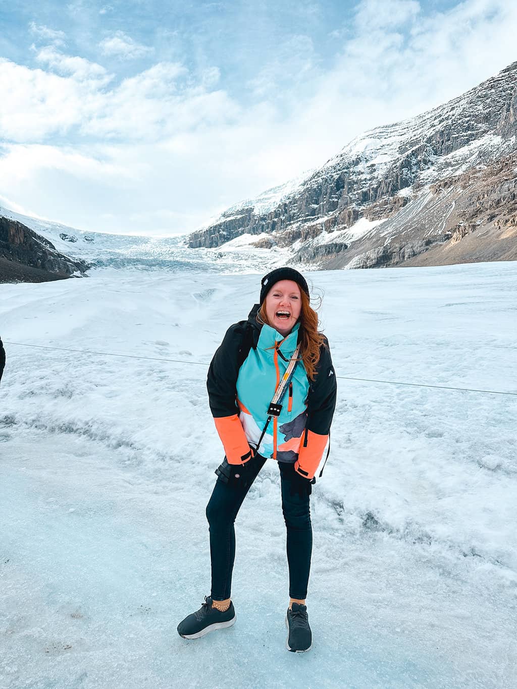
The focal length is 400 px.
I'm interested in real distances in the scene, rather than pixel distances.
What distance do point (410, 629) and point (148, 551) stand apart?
162cm

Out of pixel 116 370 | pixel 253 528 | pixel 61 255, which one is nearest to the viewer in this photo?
pixel 253 528

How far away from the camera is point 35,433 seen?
4.46 meters

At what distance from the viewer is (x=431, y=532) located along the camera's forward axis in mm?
2711

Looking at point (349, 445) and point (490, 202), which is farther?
point (490, 202)

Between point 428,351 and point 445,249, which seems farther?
point 445,249

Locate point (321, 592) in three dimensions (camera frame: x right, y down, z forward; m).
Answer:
(0.37, 1.47, 2.33)

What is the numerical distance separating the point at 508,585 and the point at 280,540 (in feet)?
4.56

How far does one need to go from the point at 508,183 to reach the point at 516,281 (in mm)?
80211

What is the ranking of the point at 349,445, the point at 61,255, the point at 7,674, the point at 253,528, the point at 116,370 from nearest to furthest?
the point at 7,674
the point at 253,528
the point at 349,445
the point at 116,370
the point at 61,255

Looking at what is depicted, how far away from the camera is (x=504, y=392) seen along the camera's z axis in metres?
4.33

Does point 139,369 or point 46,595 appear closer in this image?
point 46,595

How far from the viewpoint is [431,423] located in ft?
12.8

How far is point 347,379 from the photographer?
5.32 m

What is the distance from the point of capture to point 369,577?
8.09 ft

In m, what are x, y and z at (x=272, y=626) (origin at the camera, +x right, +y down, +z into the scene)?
(0.07, 1.48, 2.07)

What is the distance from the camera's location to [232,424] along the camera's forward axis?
193 cm

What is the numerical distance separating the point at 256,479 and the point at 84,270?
7944 cm

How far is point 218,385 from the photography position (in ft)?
6.27

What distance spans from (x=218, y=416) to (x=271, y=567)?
1256 millimetres

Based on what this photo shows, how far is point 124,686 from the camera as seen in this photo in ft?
5.66

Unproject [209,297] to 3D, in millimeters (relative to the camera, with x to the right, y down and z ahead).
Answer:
(-1809, -1734, 14688)

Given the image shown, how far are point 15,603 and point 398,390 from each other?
161 inches
